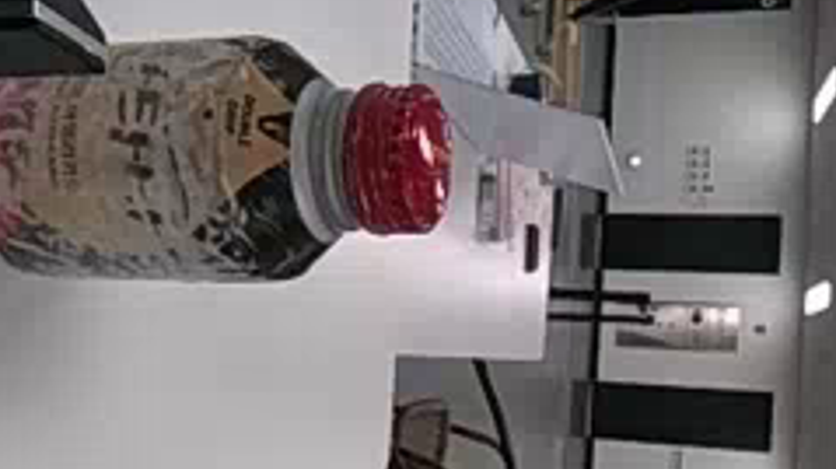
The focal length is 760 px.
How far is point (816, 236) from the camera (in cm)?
831.7
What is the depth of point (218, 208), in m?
0.18
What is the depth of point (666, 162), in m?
8.52
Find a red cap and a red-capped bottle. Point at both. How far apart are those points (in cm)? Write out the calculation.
Red cap: at (397, 152), depth ~ 18.0 cm
Red-capped bottle: at (190, 169), depth ~ 17.9 cm
Offset in the image plane ~ 4.9 cm
Depth offset = 18.0 - 17.9 = 0.1 cm
Distance = sqrt(offset in the image plane**2 + depth offset**2) = sqrt(4.9**2 + 0.1**2) = 4.9 cm
